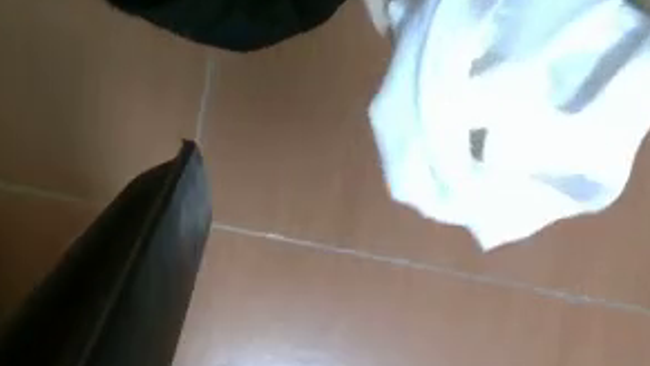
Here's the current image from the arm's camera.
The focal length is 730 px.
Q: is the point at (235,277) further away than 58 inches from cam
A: No.
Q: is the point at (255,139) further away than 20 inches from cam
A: Yes.
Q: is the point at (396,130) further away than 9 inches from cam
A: Yes.
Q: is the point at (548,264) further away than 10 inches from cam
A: Yes.
